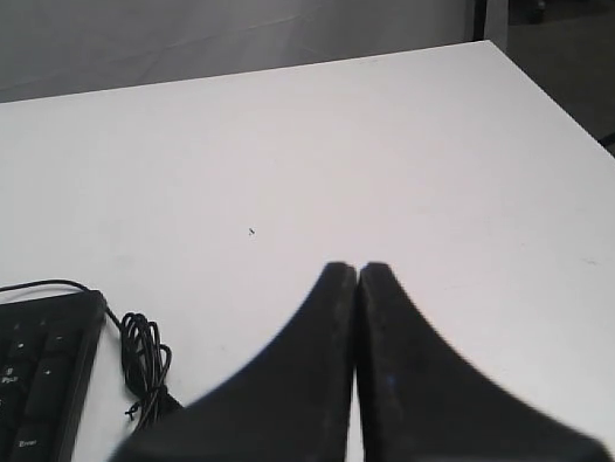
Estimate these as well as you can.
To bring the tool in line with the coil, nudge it left.
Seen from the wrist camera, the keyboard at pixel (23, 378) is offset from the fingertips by 17.6 centimetres left.
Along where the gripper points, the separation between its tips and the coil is 17.6 centimetres.
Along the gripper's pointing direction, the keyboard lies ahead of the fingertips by 15.8 centimetres.
